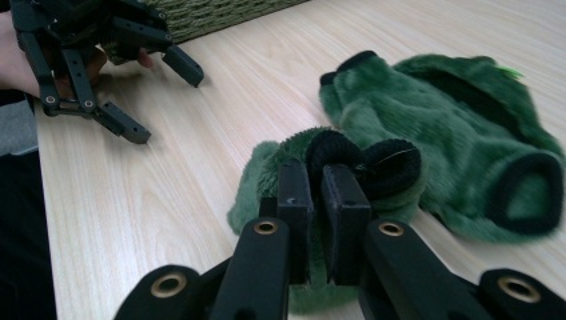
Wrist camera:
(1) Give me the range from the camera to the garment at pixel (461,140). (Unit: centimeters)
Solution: The garment at pixel (461,140) lies at roughly 18.4cm from the camera.
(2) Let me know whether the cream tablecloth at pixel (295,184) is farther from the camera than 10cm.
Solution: I can't tell, because I don't see any cream tablecloth.
